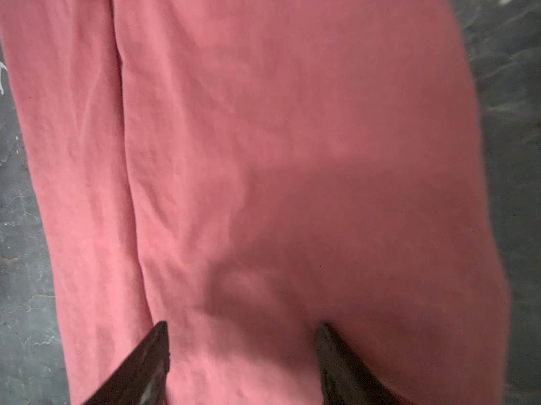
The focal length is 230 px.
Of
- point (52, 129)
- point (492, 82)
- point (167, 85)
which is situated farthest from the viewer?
point (52, 129)

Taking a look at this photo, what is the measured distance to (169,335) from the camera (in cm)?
11.7

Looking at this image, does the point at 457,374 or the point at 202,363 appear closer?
the point at 457,374

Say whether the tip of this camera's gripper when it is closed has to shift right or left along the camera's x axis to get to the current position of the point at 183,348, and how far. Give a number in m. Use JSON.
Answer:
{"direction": "left", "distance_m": 0.034}

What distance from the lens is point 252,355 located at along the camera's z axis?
105 mm

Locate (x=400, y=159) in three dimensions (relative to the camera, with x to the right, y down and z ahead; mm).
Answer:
(46, -15, 89)

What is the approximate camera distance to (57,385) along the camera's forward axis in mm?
157

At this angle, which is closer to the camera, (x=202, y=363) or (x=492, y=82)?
(x=492, y=82)

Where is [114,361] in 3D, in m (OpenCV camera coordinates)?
(-0.099, 0.095, 0.133)

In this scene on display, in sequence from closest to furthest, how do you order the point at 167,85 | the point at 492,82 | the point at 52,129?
the point at 492,82, the point at 167,85, the point at 52,129

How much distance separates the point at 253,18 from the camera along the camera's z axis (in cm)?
9.7

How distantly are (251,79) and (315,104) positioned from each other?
1.16 inches

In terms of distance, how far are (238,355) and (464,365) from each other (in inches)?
3.34

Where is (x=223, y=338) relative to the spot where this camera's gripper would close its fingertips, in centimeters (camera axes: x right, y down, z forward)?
(-1.1, 1.1, 1.5)

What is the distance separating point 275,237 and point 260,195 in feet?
0.061

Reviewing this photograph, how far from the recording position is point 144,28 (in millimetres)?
107

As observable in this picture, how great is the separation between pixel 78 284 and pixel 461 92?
0.716 feet

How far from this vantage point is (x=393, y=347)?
0.091m

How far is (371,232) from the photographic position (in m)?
0.092

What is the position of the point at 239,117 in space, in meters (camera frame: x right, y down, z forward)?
(-0.014, -0.035, 0.100)

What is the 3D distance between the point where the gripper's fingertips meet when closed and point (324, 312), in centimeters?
3.5

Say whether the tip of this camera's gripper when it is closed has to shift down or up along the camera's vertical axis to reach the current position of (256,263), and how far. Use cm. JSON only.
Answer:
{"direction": "up", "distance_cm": 2.4}

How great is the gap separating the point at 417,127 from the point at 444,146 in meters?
0.010

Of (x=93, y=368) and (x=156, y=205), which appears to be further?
(x=93, y=368)

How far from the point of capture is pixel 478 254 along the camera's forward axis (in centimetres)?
8.4

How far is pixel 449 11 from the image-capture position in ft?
0.274

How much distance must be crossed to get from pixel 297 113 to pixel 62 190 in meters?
0.160
